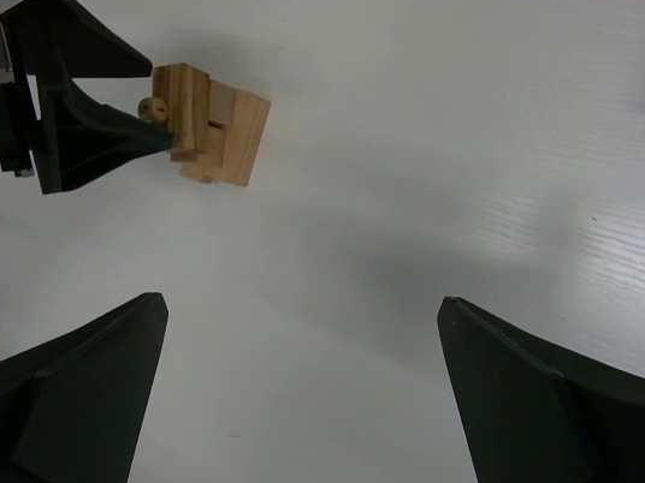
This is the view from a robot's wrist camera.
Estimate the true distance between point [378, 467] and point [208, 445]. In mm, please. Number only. 162
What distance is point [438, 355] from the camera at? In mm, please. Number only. 339
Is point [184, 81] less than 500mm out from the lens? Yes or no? Yes
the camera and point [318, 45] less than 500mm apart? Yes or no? Yes
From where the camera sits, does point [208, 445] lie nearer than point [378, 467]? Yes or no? No
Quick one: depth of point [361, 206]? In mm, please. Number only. 361
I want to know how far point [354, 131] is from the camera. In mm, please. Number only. 362
